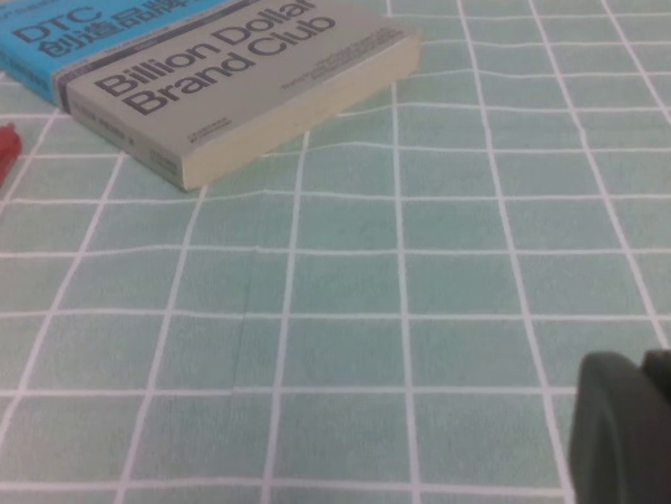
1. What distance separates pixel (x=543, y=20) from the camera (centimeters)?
50.7
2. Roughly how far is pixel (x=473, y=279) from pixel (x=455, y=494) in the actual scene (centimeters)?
10.4
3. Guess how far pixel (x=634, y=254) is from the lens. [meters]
0.333
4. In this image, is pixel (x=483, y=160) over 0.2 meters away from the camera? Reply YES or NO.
YES
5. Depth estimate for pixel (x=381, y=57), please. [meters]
0.431
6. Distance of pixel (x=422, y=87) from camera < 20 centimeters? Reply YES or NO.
NO
